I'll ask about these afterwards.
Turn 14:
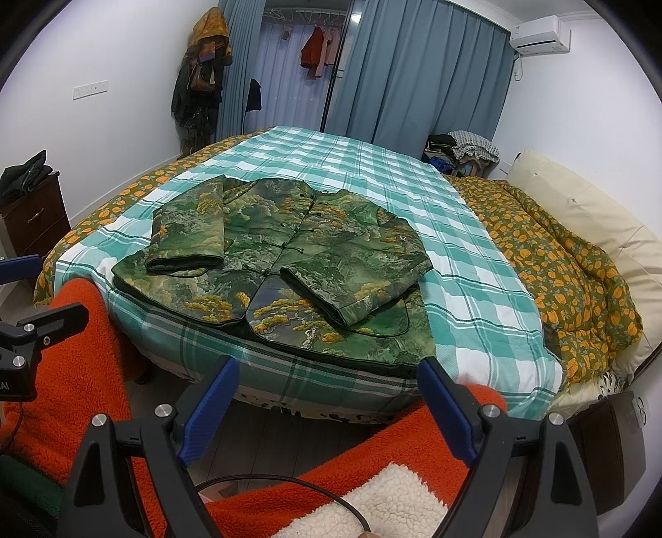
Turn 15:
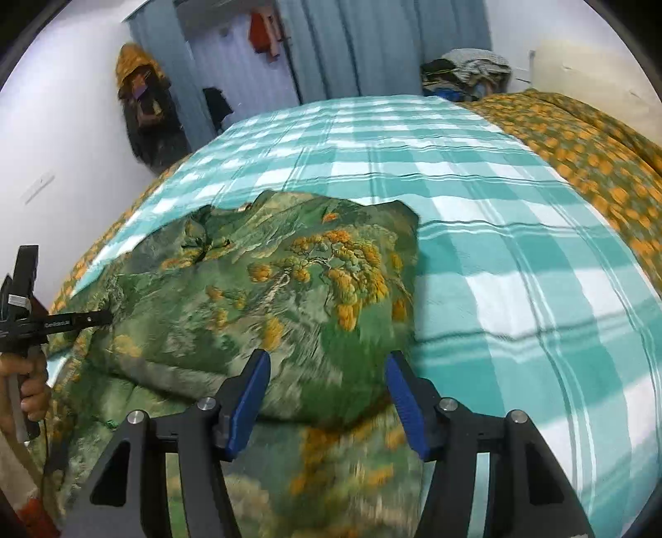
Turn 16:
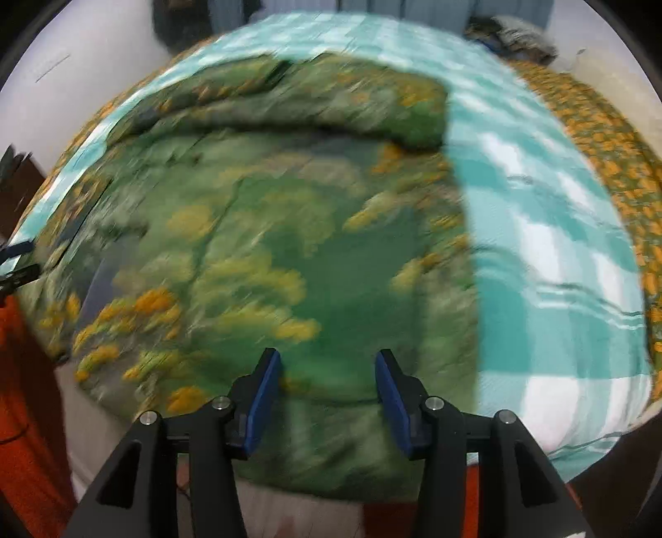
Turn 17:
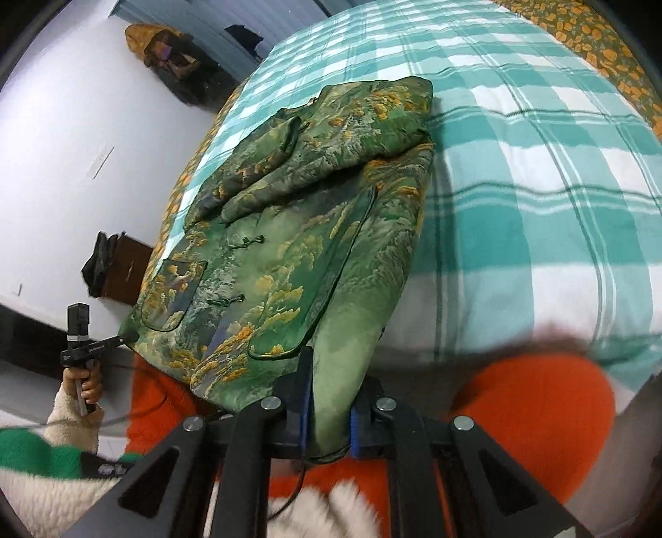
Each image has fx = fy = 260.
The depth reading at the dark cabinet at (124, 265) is 45.0 inches.
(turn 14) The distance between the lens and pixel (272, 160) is 38.7 inches.
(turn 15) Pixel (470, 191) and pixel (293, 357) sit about 15.5 inches from each other.
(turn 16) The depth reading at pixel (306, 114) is 8.5 inches.
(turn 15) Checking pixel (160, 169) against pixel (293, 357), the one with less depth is pixel (293, 357).
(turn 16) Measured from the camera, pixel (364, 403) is 4.6 inches away.
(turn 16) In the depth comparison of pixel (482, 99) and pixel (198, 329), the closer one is pixel (198, 329).
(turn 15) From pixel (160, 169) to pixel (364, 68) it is 82.8 inches.
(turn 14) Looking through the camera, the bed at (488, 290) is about 23.3 inches away.
